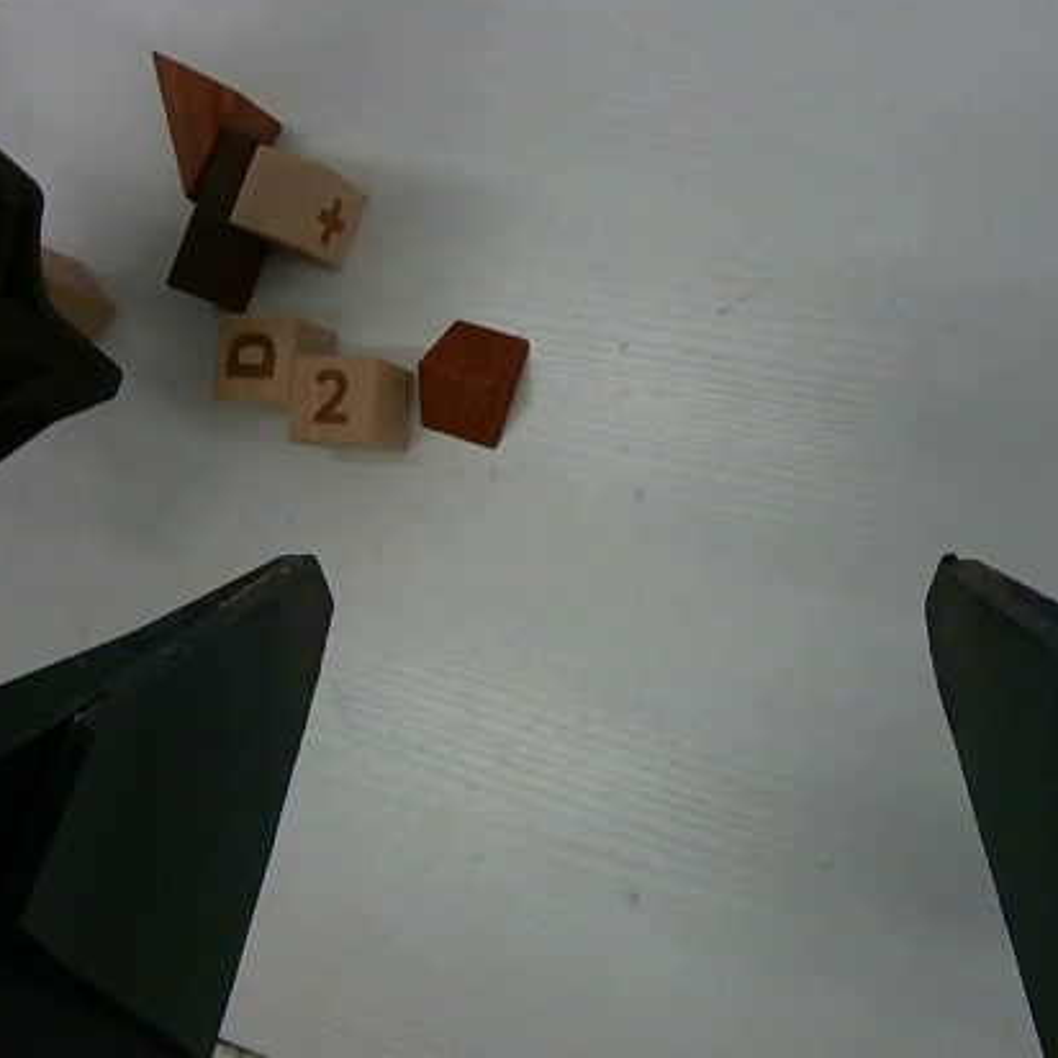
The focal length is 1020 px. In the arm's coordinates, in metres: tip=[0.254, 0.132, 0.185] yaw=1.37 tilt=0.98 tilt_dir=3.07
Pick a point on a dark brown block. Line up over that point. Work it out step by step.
Dark brown block: pixel (471, 365)
Spot straight below the gripper: (736, 562)
Gap right in the image ≈ -0.086 m
Gap up in the image ≈ 0.065 m
Image right, in the arm's axes = (cos(yaw), sin(yaw)) = (cos(1.37), sin(1.37)) = (0.199, 0.980)
Image up, in the arm's axes = (-sin(yaw), cos(yaw)) = (-0.980, 0.199)
Move = gap right × image right + gap up × image up = -0.086 × (0.199, 0.980) + 0.065 × (-0.980, 0.199) = (-0.081, -0.071) m
Goal = tip + move = (0.254, 0.132) + (-0.081, -0.071) = (0.173, 0.061) m
Length of the move = √((-0.081)² + (-0.071)²) = 0.108 m
Lined up before moving (within 0.02 m)? 0.108 ≥ 0.02, so no
